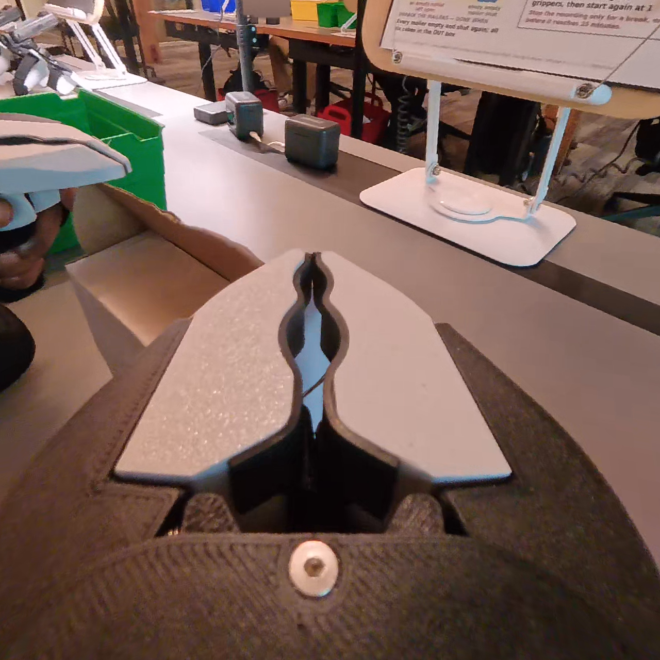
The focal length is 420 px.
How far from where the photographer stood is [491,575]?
0.054 meters

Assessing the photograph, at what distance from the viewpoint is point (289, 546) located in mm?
56

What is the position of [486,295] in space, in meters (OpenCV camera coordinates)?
(0.143, -0.037, 0.385)

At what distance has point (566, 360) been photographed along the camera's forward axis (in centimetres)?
33.1

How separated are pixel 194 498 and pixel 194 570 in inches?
0.46

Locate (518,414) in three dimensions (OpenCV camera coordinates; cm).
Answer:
(3.4, 1.4, 7.8)

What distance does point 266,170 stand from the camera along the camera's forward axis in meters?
0.574

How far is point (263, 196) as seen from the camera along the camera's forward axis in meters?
0.512

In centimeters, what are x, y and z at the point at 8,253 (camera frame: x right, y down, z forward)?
(-18.4, -4.5, 22.6)

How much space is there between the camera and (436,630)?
0.163 feet

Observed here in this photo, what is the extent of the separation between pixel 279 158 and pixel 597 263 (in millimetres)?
442

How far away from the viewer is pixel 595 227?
49.4cm

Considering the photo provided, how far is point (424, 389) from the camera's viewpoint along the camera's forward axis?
0.082 meters

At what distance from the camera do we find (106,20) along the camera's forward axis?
10.720ft
